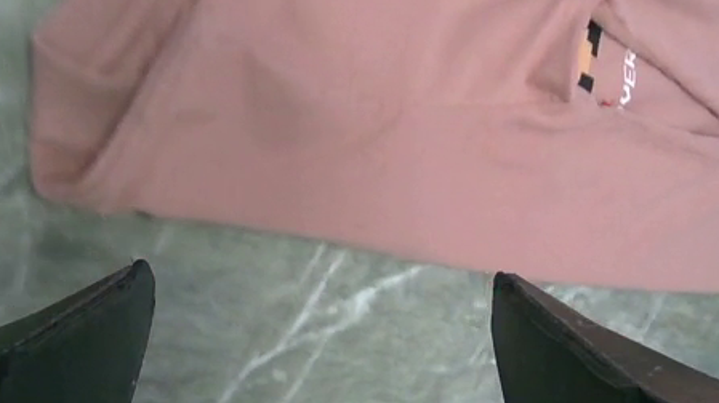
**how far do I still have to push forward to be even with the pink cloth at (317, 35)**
14.6 centimetres

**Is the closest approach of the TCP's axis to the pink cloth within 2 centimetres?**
no

